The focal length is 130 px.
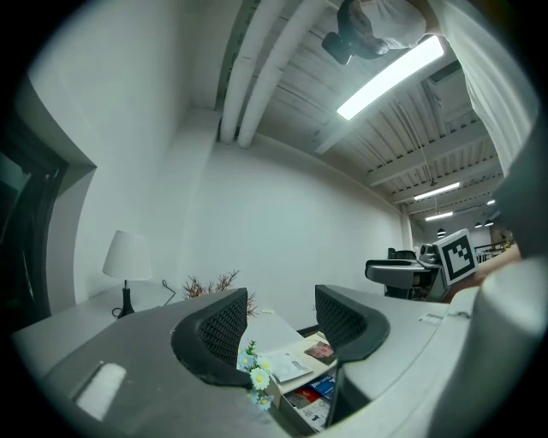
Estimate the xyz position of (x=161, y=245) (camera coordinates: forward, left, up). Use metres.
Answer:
(0.798, 0.878, -0.201)

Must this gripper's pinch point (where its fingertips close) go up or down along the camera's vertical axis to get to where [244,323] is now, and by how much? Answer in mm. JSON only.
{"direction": "down", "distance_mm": 40}

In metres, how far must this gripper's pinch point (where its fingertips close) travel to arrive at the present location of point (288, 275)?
1.44

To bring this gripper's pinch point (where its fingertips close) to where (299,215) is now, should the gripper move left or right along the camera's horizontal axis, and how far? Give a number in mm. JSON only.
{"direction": "right", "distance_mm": 295}

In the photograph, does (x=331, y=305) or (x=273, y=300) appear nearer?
(x=331, y=305)

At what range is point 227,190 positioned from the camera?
1.30 metres

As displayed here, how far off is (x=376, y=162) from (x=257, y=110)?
2499mm

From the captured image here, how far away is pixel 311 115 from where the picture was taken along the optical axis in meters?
1.46

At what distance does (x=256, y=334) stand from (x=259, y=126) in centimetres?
201.9

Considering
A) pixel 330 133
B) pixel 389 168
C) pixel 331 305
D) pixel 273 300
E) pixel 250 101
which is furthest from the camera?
pixel 389 168

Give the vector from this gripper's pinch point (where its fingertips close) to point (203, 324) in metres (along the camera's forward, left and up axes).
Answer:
(-0.056, 0.047, -0.004)

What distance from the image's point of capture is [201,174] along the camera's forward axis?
1.08 metres

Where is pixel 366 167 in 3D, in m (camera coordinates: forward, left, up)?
(2.320, -1.957, 1.132)

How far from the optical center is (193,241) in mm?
1089

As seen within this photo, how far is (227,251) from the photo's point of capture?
1.21 m

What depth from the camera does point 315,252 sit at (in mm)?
1628

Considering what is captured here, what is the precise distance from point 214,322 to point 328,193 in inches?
83.00

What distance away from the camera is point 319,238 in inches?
66.89

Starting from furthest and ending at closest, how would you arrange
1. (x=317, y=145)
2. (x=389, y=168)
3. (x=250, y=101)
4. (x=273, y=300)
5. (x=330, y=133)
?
(x=389, y=168), (x=317, y=145), (x=330, y=133), (x=273, y=300), (x=250, y=101)

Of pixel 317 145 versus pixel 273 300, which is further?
pixel 317 145

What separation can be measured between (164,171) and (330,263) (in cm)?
220.7

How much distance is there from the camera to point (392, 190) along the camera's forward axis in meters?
2.98

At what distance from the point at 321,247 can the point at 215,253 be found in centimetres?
131.7

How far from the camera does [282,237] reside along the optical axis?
1.47m

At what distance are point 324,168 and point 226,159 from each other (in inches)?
59.92

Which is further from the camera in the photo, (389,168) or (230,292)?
(389,168)

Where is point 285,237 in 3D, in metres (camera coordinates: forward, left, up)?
(1.487, -0.118, -0.203)
